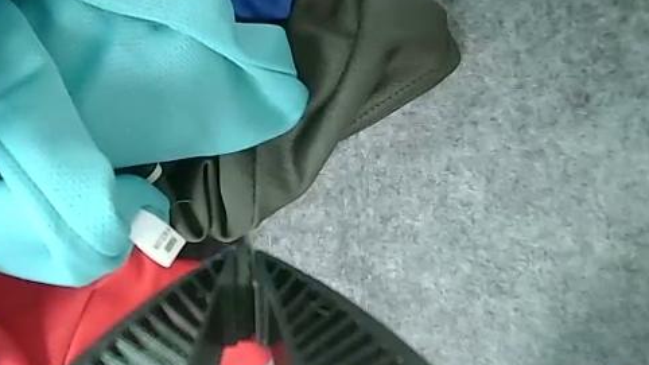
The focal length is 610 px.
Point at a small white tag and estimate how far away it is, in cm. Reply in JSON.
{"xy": [152, 235], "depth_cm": 16.4}
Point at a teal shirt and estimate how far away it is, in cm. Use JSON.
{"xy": [53, 78], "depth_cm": 14.6}
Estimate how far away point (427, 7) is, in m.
0.192
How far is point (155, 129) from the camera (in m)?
0.166
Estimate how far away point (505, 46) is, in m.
0.218
